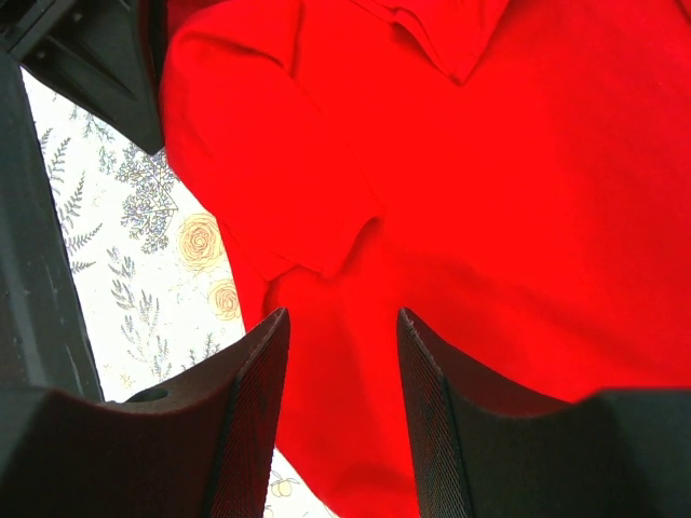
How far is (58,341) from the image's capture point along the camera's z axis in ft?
1.00

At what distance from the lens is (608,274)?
0.21 metres

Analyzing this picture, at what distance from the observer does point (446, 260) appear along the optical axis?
229 mm

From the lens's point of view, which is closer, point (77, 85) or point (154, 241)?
point (77, 85)

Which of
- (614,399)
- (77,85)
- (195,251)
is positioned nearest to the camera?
(614,399)

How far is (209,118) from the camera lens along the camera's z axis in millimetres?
239

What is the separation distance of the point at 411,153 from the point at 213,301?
153mm

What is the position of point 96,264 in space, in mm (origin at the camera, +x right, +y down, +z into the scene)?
(-177, 1, 299)

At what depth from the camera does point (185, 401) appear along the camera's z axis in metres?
0.07

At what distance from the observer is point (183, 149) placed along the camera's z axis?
0.825 ft

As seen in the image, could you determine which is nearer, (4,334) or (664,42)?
(664,42)

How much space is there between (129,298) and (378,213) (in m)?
0.18

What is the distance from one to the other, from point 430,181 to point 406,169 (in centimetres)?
1.5

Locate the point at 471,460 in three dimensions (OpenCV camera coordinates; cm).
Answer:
(1.8, 2.8, 6.1)

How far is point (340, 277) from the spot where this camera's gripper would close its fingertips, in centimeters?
9.6

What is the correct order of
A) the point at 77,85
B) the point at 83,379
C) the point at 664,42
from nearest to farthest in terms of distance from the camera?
the point at 664,42 < the point at 77,85 < the point at 83,379

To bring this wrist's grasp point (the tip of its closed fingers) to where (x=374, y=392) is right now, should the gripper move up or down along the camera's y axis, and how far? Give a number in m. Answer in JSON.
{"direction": "down", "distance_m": 0.053}

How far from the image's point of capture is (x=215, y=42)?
0.758 ft

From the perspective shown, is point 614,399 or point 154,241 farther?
point 154,241

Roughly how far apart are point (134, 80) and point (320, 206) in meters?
0.12

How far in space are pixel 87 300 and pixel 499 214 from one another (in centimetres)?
28.1

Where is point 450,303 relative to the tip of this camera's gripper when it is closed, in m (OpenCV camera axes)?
(0.058, 0.002, 0.079)

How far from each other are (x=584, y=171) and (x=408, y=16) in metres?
0.12

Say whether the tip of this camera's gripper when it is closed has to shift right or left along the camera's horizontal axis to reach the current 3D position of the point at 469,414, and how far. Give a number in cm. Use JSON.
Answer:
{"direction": "right", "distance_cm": 2.0}

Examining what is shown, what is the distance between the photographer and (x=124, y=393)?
0.947 feet

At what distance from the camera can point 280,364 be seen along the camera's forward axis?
128 millimetres

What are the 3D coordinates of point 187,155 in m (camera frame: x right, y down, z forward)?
(-0.094, -0.064, 0.251)
